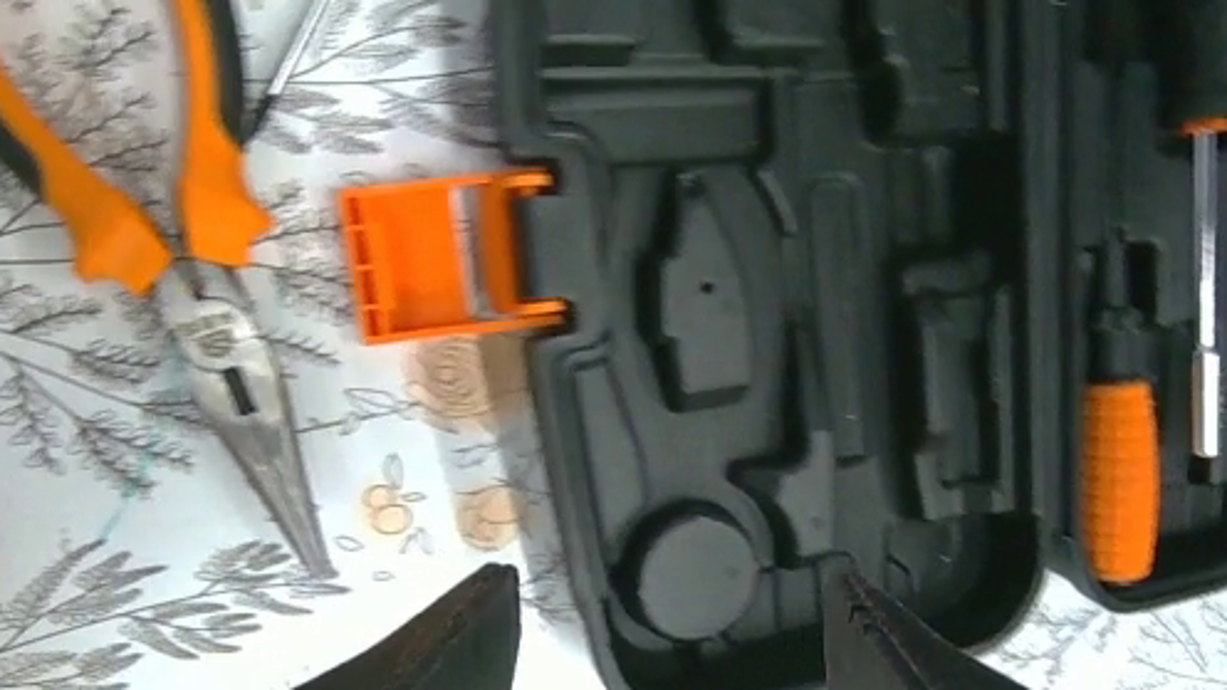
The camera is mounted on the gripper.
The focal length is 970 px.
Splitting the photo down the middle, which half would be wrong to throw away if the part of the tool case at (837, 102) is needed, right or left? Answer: right
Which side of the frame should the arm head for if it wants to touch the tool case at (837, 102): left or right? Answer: right
